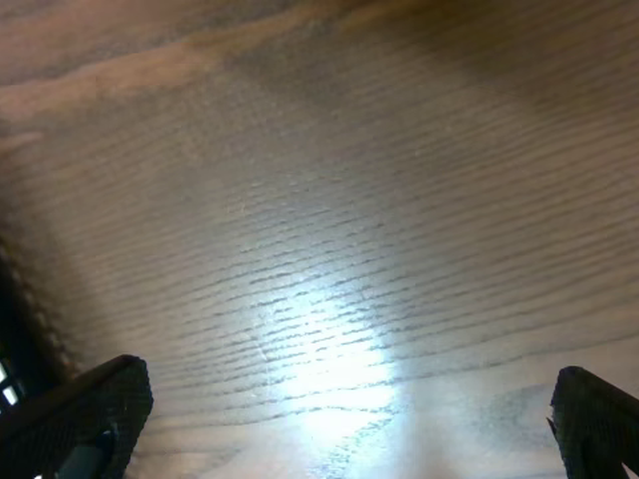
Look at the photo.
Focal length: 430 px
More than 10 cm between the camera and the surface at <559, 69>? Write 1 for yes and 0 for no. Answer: 1
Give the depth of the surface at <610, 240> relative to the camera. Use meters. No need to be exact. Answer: 0.18 m
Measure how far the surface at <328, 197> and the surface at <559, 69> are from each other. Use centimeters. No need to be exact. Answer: 11 cm
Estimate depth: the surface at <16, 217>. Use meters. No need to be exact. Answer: 0.21 m
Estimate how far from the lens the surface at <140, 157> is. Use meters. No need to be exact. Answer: 0.20 m
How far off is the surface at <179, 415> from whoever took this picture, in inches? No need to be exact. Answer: 9 in
